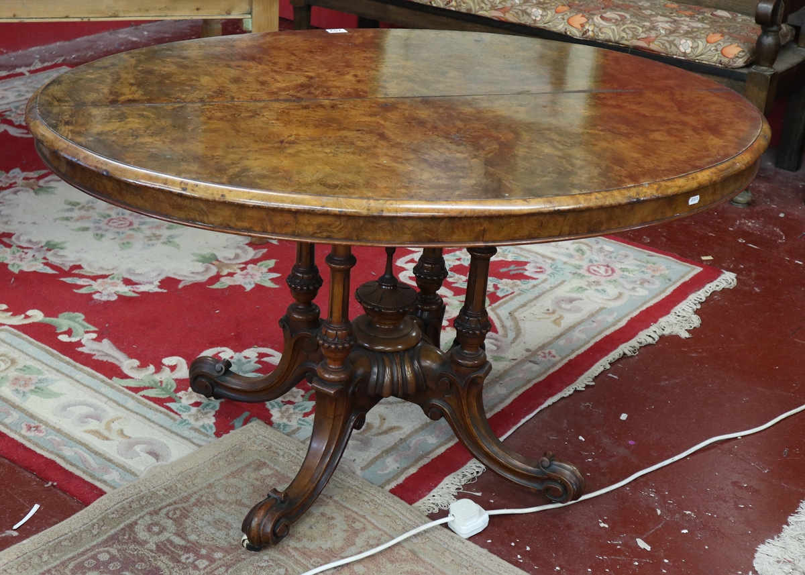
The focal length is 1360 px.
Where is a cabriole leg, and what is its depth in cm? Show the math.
Location: (327, 422)
Edges: (276, 543), (349, 248)
Size in the image = √((349 - 276)² + (543 - 248)²) = 304 px
Actual size ≈ 53.2 cm
Distance from the camera = focal length × actual size / size in the image = 1360 × 53.2 / 304 = 238.0 cm
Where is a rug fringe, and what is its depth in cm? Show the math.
Location: (633, 346)
Edges: (418, 508), (732, 274)
Size in the image = √((732 - 418)² + (508 - 274)²) = 392 px
Actual size ≈ 88.2 cm
Distance from the camera = focal length × actual size / size in the image = 1360 × 88.2 / 392 = 306.0 cm
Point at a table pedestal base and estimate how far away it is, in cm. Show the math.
Location: (377, 375)
Edges: (190, 372), (579, 472)
Size in the image = √((579 - 190)² + (472 - 372)²) = 402 px
Actual size ≈ 73.6 cm
Distance from the camera = focal length × actual size / size in the image = 1360 × 73.6 / 402 = 249.0 cm
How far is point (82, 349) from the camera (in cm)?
287.8
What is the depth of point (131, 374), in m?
2.800
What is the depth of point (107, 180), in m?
1.998
